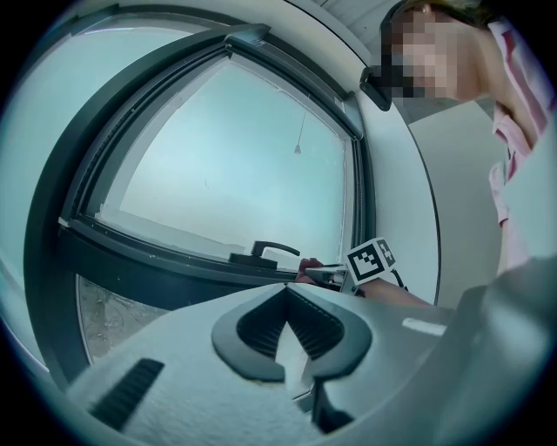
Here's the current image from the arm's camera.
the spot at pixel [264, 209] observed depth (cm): 35.7
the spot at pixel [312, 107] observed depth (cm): 50.9
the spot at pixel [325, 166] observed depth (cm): 53.0
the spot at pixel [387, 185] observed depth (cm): 51.5
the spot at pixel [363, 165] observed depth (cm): 57.7
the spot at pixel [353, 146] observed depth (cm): 61.4
